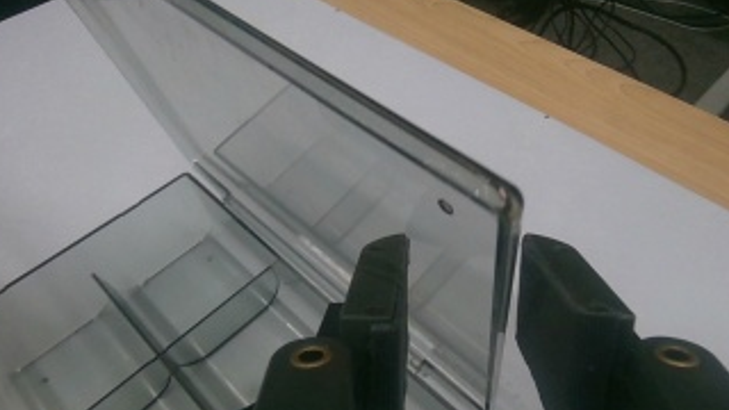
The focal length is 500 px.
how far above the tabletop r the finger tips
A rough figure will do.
about 0.12 metres
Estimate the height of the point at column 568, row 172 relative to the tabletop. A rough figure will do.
about 0.00 metres
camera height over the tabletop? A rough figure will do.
about 0.22 metres
